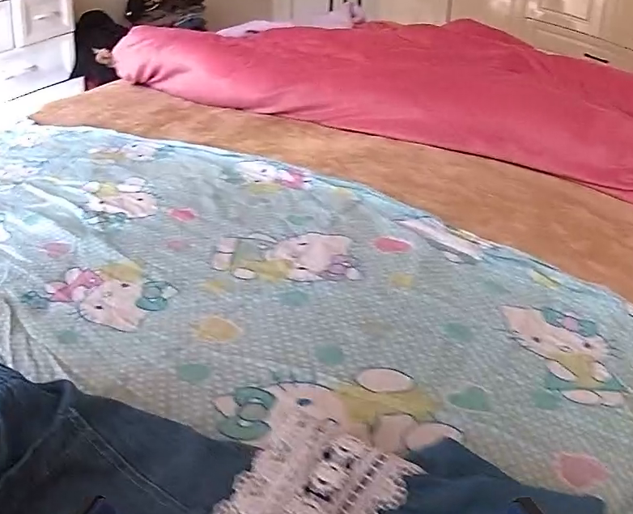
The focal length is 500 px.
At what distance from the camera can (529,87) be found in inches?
29.22

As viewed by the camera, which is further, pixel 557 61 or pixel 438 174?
pixel 557 61

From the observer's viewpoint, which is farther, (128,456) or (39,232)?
(39,232)

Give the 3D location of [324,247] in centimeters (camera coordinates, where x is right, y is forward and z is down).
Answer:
(0.8, 44.7, -0.9)

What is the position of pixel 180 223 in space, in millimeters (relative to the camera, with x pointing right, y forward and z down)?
(-133, 483, -36)

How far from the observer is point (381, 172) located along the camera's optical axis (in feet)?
2.03

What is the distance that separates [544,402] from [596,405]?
4.3 centimetres

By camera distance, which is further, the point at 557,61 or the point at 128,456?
the point at 557,61

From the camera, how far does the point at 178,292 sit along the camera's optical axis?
1.272ft

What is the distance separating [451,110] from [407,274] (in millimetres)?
419

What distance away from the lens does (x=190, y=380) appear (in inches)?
12.03

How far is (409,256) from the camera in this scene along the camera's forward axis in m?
0.44

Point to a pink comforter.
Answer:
[476, 103]

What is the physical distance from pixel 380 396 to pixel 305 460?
95 millimetres

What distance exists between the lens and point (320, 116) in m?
0.79

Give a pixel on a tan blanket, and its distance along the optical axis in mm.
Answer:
[557,208], 586 mm

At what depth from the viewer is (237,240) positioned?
1.505 feet

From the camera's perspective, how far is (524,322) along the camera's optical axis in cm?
37.4

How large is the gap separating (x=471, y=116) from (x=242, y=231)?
440 mm
